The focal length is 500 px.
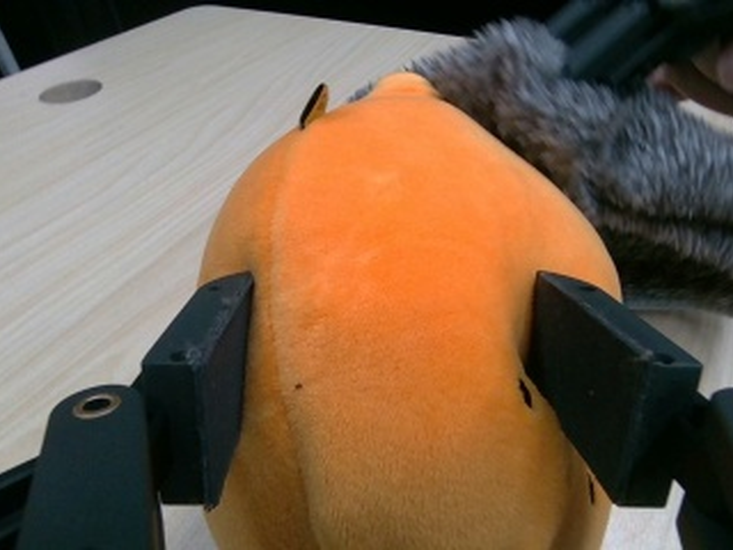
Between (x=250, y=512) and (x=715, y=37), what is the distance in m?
0.184

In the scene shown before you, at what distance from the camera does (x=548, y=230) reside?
10.5cm

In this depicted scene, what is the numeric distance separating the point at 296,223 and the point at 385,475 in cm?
4.4

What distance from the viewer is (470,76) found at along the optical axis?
14.3 cm

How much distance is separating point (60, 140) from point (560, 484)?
1.230 feet

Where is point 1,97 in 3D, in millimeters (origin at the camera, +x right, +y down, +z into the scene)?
(-302, -147, 398)

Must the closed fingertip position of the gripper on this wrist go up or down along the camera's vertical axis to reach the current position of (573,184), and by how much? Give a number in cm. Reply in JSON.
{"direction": "up", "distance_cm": 3.4}

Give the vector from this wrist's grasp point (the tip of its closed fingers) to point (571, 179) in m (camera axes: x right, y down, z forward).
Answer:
(0.054, -0.035, 0.033)

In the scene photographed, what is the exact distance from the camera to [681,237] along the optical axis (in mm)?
157

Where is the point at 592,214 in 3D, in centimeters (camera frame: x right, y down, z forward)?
(6.8, -1.8, 15.3)

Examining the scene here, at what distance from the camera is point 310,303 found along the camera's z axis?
8.3 cm

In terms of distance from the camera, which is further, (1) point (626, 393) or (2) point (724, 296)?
(2) point (724, 296)

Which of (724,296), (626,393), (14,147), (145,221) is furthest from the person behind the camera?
(14,147)

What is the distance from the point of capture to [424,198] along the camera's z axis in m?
0.091

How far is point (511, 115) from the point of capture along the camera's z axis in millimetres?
141

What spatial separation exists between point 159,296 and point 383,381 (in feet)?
0.574

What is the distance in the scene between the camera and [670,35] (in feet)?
0.471

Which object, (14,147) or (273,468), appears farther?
(14,147)

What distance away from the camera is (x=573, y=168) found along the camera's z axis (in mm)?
145

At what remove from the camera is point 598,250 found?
0.391 feet

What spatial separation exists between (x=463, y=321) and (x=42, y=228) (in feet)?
0.879

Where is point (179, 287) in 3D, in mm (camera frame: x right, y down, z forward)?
(-87, 6, 228)

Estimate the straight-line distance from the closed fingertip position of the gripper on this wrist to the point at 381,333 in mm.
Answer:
34

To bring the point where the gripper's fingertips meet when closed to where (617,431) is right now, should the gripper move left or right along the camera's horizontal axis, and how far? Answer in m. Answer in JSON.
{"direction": "right", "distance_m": 0.030}

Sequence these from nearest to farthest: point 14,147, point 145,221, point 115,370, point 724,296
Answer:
point 724,296, point 115,370, point 145,221, point 14,147

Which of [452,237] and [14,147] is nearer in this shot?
[452,237]

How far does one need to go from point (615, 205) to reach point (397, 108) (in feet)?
0.272
